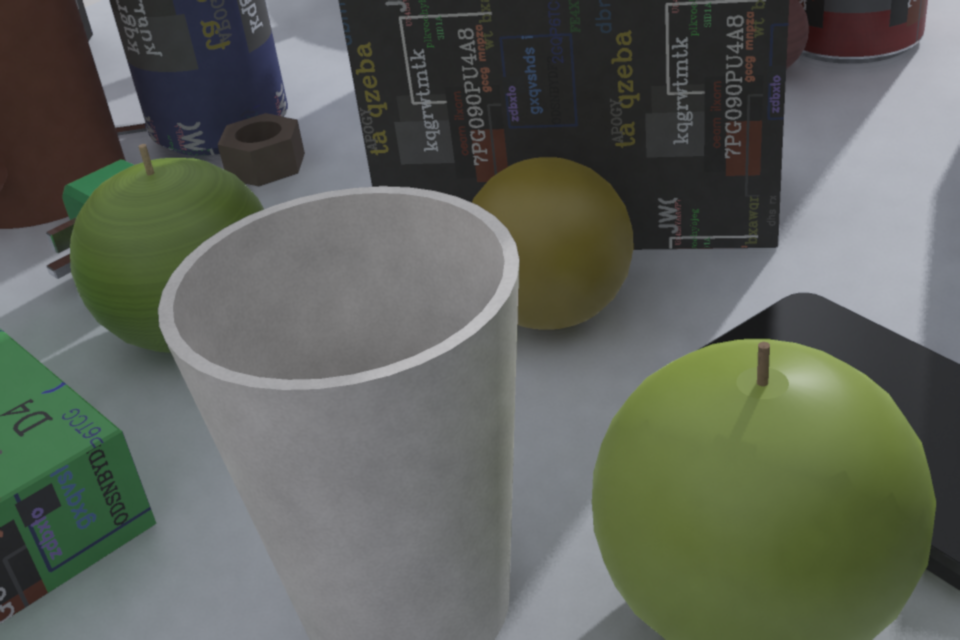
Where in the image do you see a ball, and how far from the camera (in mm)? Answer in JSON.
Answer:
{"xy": [561, 238], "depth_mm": 363}

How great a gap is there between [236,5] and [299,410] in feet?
1.070

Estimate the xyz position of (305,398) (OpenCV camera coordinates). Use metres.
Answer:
(-0.033, 0.015, 0.221)

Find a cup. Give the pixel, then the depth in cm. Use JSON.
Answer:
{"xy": [376, 448], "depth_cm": 23.1}

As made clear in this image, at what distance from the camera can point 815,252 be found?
0.421m

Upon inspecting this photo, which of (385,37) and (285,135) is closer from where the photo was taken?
(385,37)

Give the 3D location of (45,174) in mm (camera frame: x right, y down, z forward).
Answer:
(-180, -60, 490)

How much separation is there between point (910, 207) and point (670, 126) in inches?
4.09

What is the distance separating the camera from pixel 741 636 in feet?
0.811

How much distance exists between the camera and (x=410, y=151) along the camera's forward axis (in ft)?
1.390

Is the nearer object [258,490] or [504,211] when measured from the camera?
[258,490]

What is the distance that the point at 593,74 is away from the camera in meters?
0.396

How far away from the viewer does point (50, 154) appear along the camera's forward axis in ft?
1.600

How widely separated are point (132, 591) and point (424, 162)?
0.182 metres

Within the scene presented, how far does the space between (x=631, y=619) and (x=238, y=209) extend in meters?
0.186

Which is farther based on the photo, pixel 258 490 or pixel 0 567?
pixel 0 567

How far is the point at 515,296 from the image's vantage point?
244 mm

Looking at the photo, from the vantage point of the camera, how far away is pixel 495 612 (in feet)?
0.951

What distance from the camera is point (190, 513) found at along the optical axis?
345 millimetres
